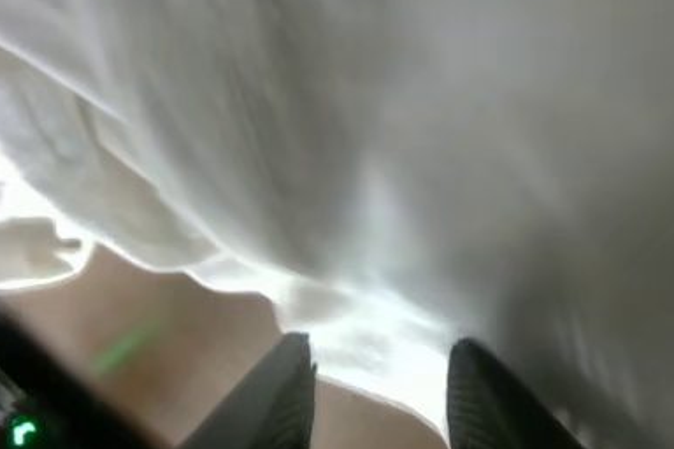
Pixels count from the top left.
Vertically, in the tool's frame, how far is it from the tool tip's line to the white cloth at (502, 92) (cm)?
up 4.6 centimeters

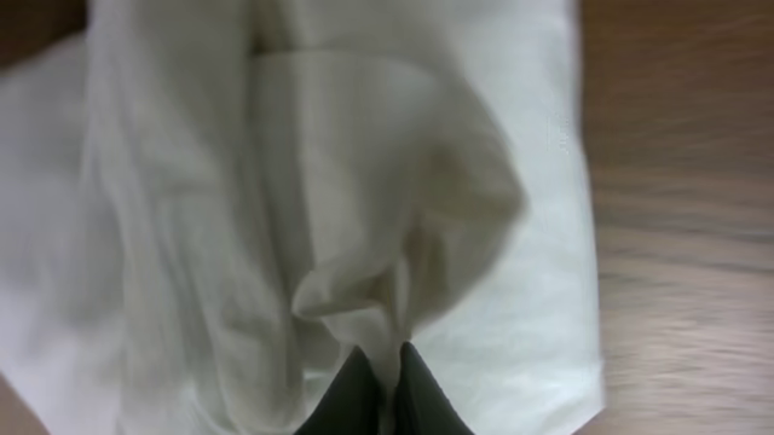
Vertically, in the tool's frame, how far is it from the tool tip's line to the white cloth at (283, 206) (cm)?
up 1.7 centimeters

